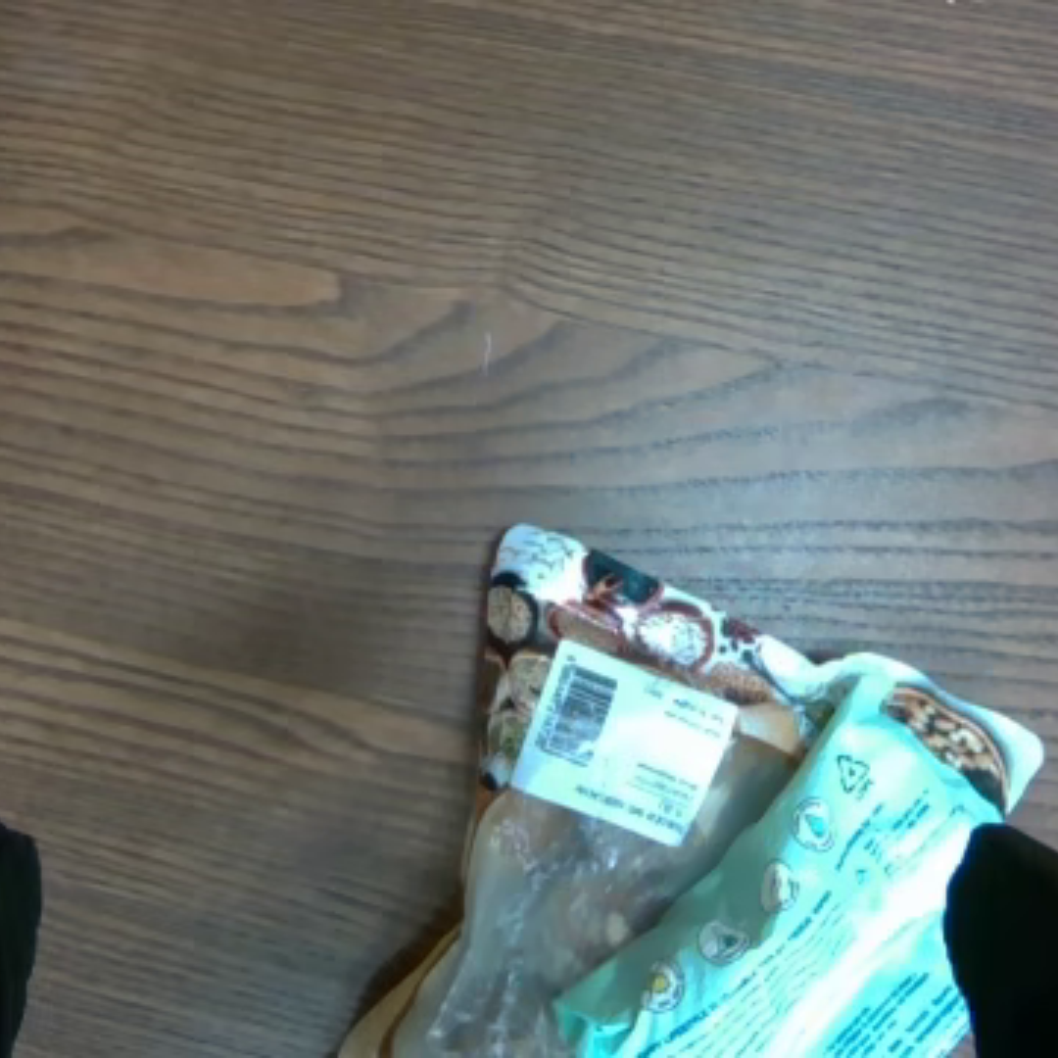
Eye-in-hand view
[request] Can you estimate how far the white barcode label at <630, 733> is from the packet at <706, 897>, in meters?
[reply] approximately 0.043 meters
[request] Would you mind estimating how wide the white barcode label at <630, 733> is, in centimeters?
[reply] approximately 4.7 centimeters
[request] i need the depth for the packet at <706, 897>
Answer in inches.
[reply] approximately 9.1 inches
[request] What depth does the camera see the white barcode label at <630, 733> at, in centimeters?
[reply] approximately 24.0 centimeters
